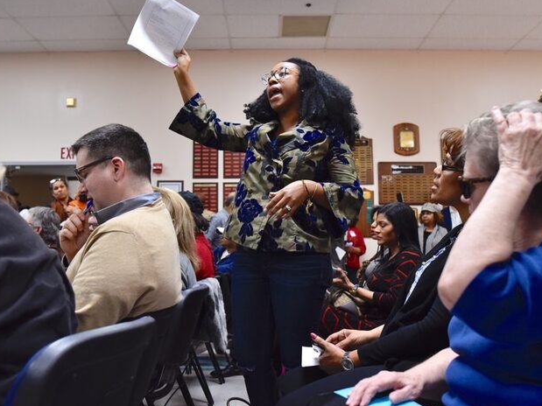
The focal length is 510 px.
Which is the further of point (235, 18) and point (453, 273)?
point (235, 18)

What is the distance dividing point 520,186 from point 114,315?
1.05m

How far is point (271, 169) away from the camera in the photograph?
5.89 feet

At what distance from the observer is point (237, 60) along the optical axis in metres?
6.35

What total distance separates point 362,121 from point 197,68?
216 centimetres

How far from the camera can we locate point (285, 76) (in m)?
1.90

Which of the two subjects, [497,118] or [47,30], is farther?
[47,30]

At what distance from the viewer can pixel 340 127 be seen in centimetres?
186

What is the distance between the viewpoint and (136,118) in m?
6.30

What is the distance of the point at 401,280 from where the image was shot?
2.52 meters

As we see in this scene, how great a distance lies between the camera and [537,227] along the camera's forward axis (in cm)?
86

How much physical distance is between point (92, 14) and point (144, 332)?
5230 millimetres

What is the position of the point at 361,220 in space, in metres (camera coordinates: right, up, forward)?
(1.09, -0.21, 6.18)

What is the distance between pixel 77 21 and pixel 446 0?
12.8ft

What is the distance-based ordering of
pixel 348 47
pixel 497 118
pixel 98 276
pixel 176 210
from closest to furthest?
1. pixel 497 118
2. pixel 98 276
3. pixel 176 210
4. pixel 348 47

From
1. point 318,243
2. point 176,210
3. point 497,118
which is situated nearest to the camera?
point 497,118

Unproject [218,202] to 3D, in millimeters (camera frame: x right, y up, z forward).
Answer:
(-644, 4, 6245)

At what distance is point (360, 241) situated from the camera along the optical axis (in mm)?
5789

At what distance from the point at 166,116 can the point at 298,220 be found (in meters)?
4.90

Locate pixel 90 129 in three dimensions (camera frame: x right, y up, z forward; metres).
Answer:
(-2.19, 0.90, 6.20)

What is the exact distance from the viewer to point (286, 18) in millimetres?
5556

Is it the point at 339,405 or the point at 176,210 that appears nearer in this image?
the point at 339,405

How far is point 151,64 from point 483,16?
3878 millimetres
